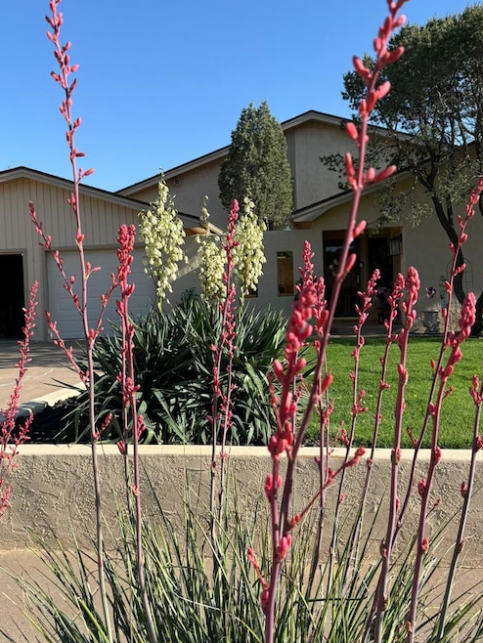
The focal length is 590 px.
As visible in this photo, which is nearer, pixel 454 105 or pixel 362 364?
pixel 362 364

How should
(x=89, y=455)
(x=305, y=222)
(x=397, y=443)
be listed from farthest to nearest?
(x=305, y=222)
(x=89, y=455)
(x=397, y=443)

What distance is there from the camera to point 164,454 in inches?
143

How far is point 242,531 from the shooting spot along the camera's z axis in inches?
96.6

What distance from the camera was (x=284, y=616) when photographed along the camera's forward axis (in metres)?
1.58

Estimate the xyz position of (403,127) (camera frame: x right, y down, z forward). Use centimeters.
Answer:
(363, -436, 1333)

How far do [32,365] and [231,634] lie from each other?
34.6 feet

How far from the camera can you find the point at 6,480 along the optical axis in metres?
3.61

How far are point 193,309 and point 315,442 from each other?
70.7 inches

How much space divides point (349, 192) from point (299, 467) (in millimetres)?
11224

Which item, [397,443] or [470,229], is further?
[470,229]

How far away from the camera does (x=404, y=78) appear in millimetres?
12497

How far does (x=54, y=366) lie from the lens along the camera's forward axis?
1101 cm

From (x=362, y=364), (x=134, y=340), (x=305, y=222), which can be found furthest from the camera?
(x=305, y=222)

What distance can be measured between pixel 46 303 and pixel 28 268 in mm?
1234

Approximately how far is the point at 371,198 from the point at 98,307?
24.2 ft

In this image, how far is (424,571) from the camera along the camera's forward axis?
187 cm

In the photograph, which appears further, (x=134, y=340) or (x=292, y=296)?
(x=292, y=296)

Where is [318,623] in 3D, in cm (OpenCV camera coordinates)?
(19, 75, 151)

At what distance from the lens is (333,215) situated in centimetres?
1538

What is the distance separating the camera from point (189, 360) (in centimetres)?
476

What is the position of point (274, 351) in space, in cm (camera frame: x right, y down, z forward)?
(27, 24, 487)

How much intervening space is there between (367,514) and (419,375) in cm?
446
